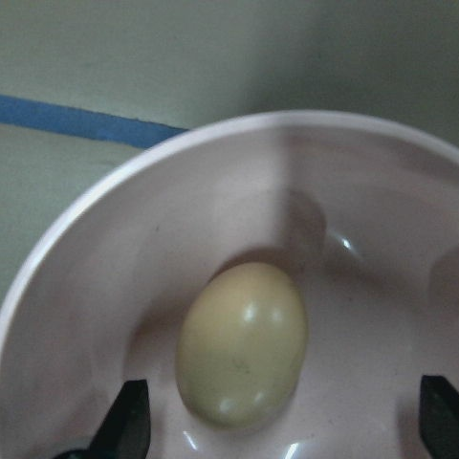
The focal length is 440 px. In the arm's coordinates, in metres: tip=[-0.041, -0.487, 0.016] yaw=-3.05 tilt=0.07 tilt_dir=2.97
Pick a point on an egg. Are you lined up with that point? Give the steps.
Egg: at (242, 341)
Going straight down, the gripper lands at: (273, 365)
Offset right in the picture ≈ -0.015 m
Offset up in the picture ≈ 0.027 m
Picture right, in the arm's axes = (cos(yaw), sin(yaw)) = (cos(-3.05), sin(-3.05)) = (-0.996, -0.091)
Picture up, in the arm's axes = (-sin(yaw), cos(yaw)) = (0.091, -0.996)
Move = offset right * picture right + offset up * picture up = -0.015 * (-0.996, -0.091) + 0.027 * (0.091, -0.996) = (0.017, -0.026) m
Goal = tip + move = (-0.041, -0.487) + (0.017, -0.026) = (-0.024, -0.513) m
Distance to move = sqrt(0.017^2 + (-0.026)^2) = 0.031 m
Lined up (within 0.02 m)? 0.031 >= 0.02, so no
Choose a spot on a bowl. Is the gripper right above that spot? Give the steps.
Bowl: at (417, 257)
Going straight down, the gripper lands at: (273, 365)
Offset right in the picture ≈ 0.044 m
Offset up in the picture ≈ 0.049 m
Picture right, in the arm's axes = (cos(yaw), sin(yaw)) = (cos(-3.05), sin(-3.05)) = (-0.996, -0.091)
Picture up, in the arm's axes = (-sin(yaw), cos(yaw)) = (0.091, -0.996)
Move = offset right * picture right + offset up * picture up = 0.044 * (-0.996, -0.091) + 0.049 * (0.091, -0.996) = (-0.039, -0.053) m
Goal = tip + move = (-0.041, -0.487) + (-0.039, -0.053) = (-0.080, -0.540) m
Distance to move = sqrt((-0.039)^2 + (-0.053)^2) = 0.066 m
Lined up (within 0.02 m)? 0.066 >= 0.02, so no
